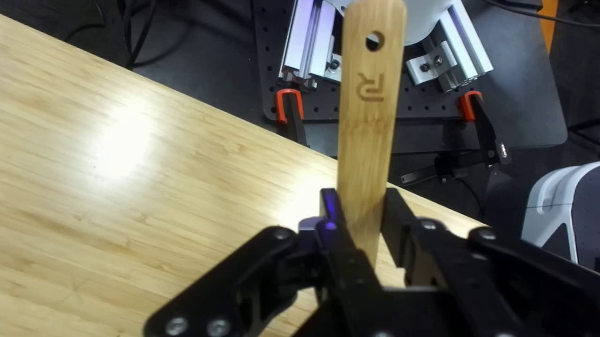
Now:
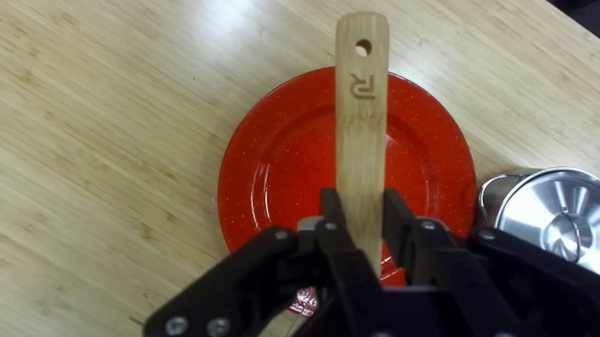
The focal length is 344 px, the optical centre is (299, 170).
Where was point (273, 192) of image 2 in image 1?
out of view
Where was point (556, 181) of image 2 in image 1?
out of view
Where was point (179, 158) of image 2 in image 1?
out of view
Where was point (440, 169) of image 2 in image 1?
out of view
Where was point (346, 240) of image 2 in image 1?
on the gripper
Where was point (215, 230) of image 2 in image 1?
out of view
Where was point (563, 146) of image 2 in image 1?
out of view
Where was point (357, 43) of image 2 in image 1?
moved
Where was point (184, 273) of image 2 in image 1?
out of view
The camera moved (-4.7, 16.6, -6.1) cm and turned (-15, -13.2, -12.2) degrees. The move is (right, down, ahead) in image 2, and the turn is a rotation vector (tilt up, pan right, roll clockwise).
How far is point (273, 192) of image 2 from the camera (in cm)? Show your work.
In image 1: out of view, so can't triangulate
Depth: about 35.8 cm
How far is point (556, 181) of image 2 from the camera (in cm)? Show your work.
In image 1: out of view, so can't triangulate
Depth: about 31.3 cm
